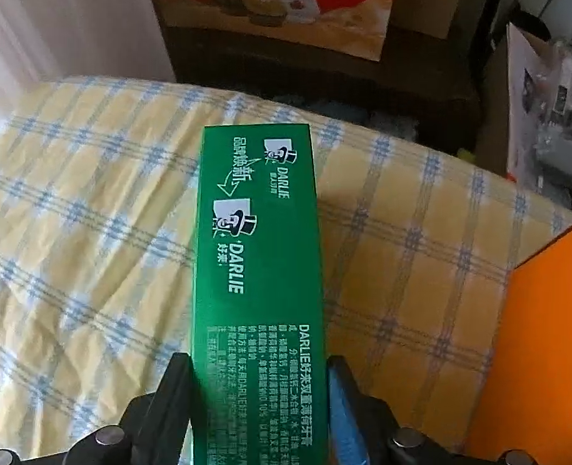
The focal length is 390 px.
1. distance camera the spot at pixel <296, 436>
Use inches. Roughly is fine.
4 inches
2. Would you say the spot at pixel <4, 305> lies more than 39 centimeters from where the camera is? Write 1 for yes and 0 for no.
0
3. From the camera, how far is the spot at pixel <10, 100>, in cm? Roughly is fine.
24 centimeters
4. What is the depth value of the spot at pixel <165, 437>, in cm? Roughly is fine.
8 centimeters
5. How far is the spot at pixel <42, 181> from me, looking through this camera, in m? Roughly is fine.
0.20 meters
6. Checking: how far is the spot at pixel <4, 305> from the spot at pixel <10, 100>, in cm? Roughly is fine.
18 centimeters
